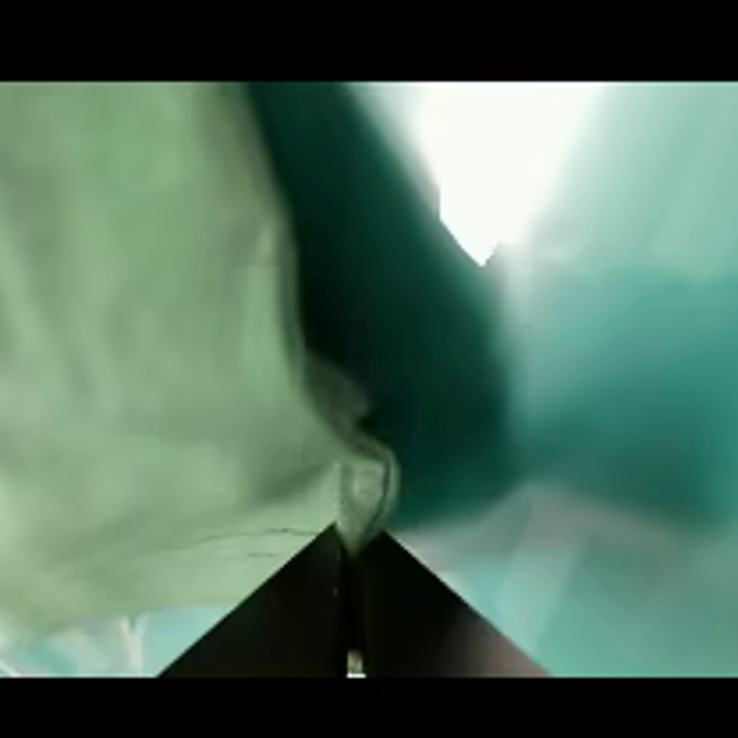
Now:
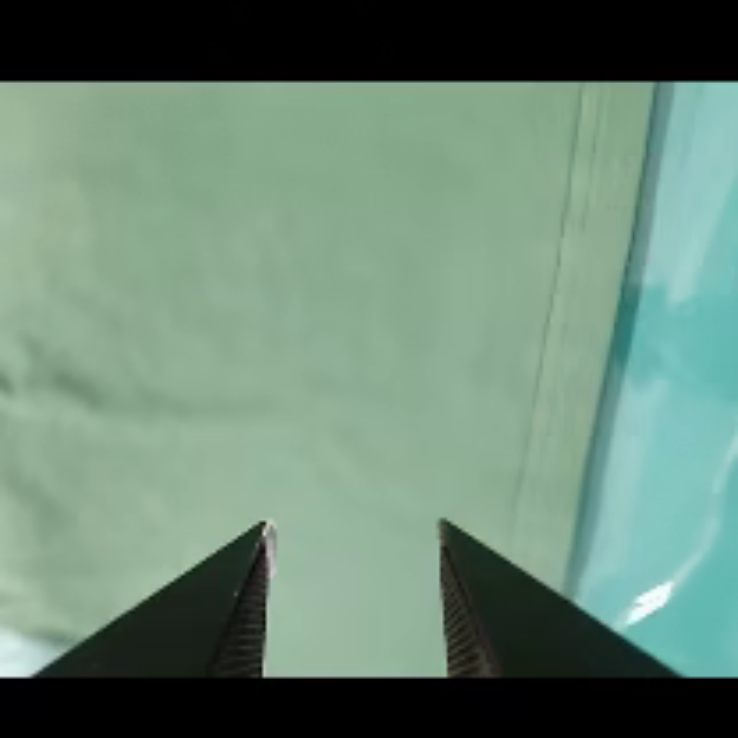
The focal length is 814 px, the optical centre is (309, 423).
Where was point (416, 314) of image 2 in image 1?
out of view
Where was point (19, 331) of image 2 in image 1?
out of view
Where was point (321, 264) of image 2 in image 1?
out of view
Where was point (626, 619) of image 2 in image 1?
out of view
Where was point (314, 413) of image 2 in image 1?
out of view
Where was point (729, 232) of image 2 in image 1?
out of view
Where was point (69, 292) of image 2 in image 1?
out of view
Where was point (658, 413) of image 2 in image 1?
out of view
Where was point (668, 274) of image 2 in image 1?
out of view
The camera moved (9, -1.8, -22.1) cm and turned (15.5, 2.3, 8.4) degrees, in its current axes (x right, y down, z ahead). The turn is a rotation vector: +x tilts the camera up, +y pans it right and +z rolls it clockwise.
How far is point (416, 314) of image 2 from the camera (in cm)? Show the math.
Match in image 1: out of view, so can't triangulate
Depth: about 29.4 cm
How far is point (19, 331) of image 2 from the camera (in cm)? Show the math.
Match in image 1: out of view, so can't triangulate
Depth: about 37.9 cm
